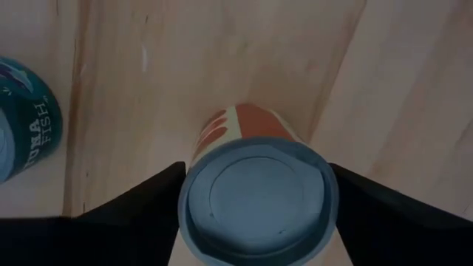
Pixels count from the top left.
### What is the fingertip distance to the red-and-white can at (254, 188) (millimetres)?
19

